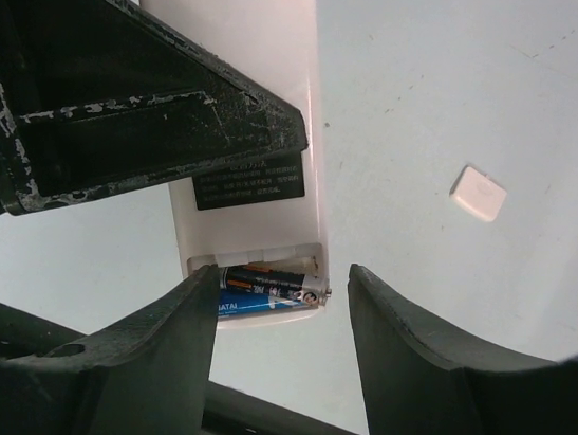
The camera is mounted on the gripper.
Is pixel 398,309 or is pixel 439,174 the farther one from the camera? pixel 439,174
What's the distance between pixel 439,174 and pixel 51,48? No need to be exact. 13 in
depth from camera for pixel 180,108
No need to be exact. 5 in
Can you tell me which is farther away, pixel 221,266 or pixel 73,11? pixel 221,266
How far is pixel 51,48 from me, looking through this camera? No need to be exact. 4 in
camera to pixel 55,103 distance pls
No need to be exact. 5 in
